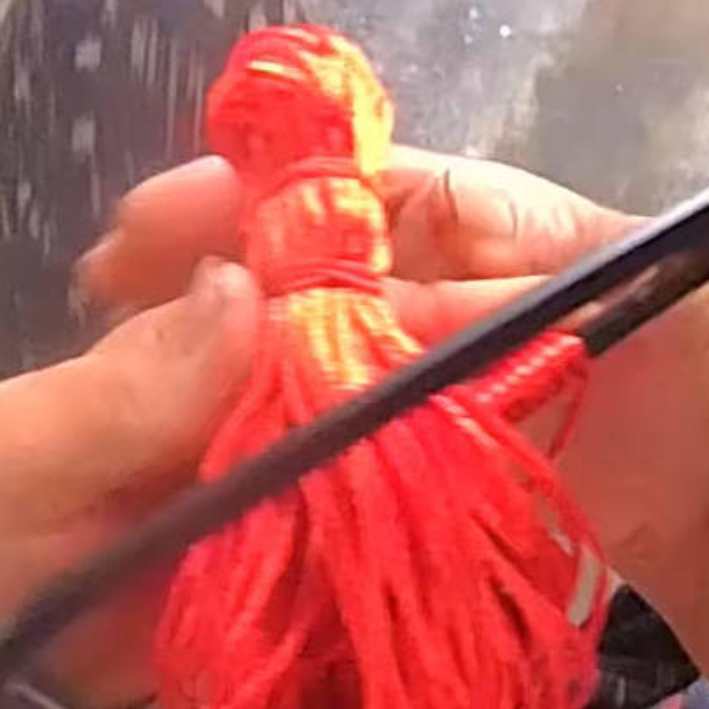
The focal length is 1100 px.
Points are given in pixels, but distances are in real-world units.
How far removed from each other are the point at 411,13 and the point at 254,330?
74.8cm

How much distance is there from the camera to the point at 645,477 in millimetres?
266

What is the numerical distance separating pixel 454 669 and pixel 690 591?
132 millimetres

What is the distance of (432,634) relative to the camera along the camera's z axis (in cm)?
17.5

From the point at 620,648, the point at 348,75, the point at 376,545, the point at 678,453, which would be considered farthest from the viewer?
the point at 620,648

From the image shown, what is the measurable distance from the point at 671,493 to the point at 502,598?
10.1 centimetres

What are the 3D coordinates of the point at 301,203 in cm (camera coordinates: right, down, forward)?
(-0.9, -2.5, 18.6)

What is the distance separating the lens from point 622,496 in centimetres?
27.4

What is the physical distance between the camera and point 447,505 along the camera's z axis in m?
0.175

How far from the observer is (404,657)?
17.3 cm

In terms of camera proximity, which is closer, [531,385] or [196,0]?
[531,385]

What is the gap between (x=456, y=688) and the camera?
177 millimetres

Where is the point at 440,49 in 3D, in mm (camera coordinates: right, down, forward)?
(67, -236, 878)

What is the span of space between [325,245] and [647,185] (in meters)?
0.712

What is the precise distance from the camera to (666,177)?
845mm

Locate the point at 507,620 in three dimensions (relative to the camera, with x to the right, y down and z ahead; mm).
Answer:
(26, 45, 183)

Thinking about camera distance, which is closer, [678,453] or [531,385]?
[531,385]

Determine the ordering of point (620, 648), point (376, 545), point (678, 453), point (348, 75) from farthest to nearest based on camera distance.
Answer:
point (620, 648), point (678, 453), point (348, 75), point (376, 545)

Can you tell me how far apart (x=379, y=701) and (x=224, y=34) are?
1.019 ft

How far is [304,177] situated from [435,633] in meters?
0.078

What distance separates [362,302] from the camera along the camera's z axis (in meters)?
0.182

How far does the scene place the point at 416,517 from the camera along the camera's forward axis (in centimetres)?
17.3

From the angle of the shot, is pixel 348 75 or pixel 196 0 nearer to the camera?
pixel 348 75
